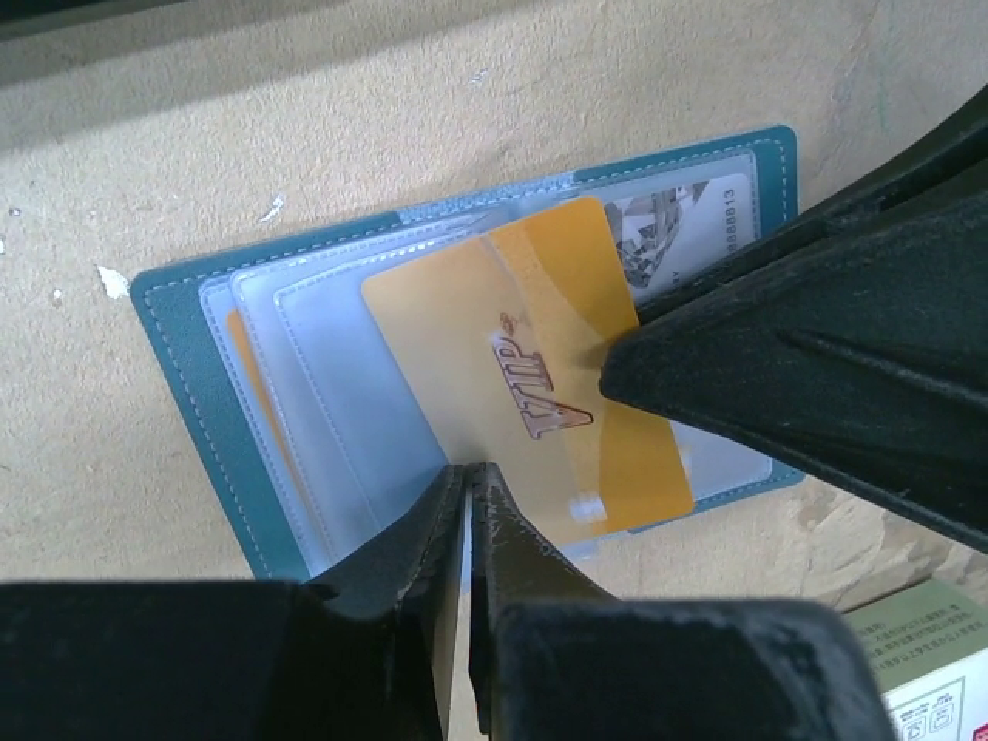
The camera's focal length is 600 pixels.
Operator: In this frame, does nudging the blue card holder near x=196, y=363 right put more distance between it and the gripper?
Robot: No.
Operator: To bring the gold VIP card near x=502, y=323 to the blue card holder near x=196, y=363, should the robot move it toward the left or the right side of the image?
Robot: Left.
